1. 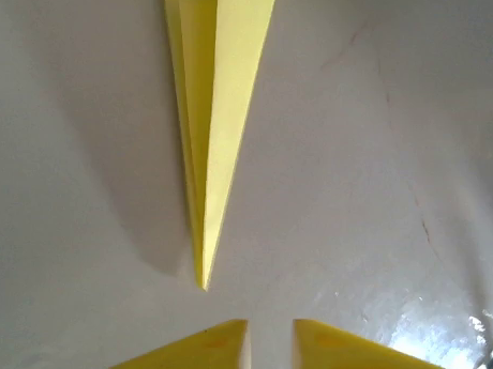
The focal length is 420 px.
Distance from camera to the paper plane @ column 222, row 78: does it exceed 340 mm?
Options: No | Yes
No
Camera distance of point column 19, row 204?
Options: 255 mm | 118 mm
118 mm
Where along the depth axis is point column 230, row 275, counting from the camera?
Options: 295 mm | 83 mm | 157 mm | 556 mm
157 mm
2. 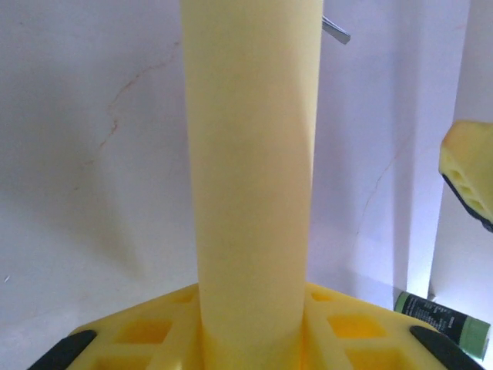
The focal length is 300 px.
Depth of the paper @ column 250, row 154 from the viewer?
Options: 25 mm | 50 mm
50 mm
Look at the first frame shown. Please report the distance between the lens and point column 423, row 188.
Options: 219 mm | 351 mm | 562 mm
219 mm
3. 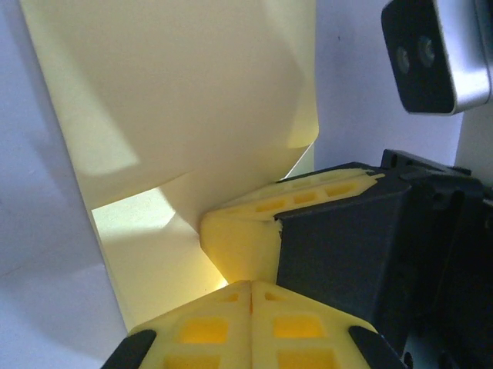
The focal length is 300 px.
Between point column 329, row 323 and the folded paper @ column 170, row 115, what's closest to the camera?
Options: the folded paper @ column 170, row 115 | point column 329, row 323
point column 329, row 323
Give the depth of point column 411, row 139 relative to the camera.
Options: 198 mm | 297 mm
198 mm
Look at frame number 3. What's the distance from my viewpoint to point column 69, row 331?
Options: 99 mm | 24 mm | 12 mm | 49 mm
99 mm
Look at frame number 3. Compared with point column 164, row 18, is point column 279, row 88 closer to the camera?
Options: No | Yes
No
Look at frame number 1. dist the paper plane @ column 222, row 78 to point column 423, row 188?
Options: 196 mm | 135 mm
135 mm
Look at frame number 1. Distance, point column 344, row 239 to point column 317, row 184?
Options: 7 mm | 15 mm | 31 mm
31 mm
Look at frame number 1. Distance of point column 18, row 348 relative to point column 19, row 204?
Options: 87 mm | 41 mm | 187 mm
41 mm
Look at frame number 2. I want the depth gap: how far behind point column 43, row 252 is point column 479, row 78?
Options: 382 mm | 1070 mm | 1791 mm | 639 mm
382 mm
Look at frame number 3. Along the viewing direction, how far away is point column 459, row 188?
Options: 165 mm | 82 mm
82 mm
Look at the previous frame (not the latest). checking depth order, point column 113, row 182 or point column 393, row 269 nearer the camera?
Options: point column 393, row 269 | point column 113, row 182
point column 113, row 182
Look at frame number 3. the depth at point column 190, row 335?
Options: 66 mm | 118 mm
66 mm
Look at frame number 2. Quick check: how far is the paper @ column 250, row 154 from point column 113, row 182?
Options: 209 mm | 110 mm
110 mm
